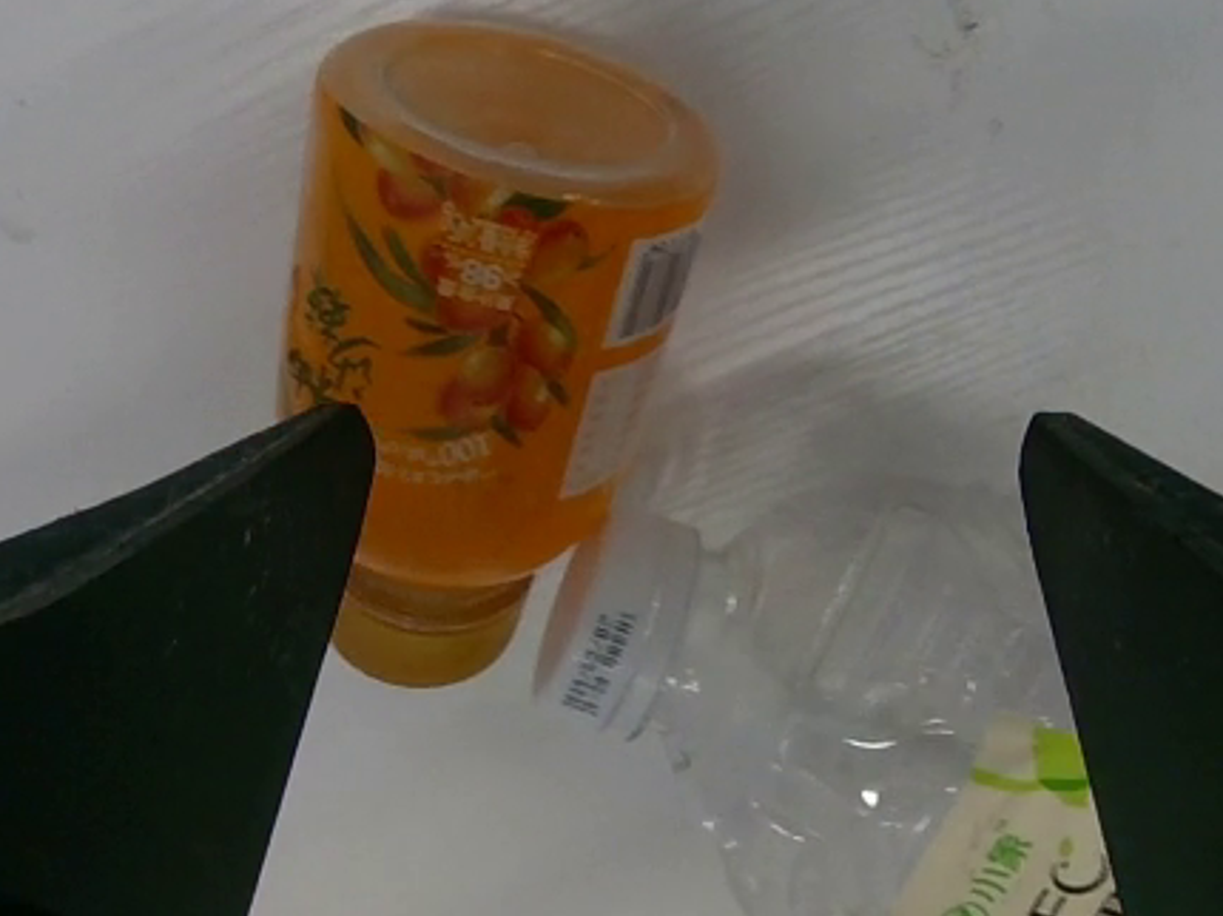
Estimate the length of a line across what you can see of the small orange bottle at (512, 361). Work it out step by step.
Physical size ≈ 5.6 cm
Edge pixels: (288, 333), (649, 379)
Size in the image = √((649 − 288)² + (379 − 333)²) = 364 px
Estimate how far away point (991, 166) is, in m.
0.229
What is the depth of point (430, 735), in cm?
25.6
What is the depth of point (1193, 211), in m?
0.237
